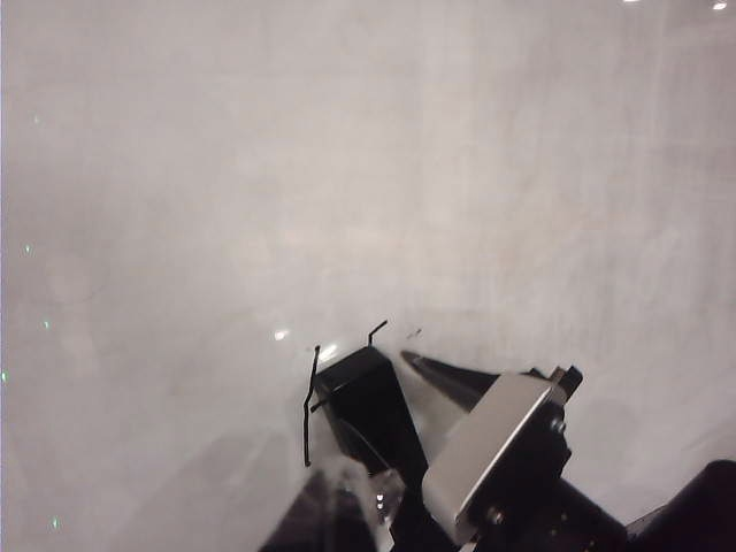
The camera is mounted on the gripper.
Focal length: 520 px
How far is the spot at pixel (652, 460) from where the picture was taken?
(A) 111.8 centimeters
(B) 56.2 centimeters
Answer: B
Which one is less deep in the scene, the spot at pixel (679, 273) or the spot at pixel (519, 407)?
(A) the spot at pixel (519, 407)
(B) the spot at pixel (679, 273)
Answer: A
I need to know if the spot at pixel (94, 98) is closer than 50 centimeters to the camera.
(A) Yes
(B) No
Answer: A
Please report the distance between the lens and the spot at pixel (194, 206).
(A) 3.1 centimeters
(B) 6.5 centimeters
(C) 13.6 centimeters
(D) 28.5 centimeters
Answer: D
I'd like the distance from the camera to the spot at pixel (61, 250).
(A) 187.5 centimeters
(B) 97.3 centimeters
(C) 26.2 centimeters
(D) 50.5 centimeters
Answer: C
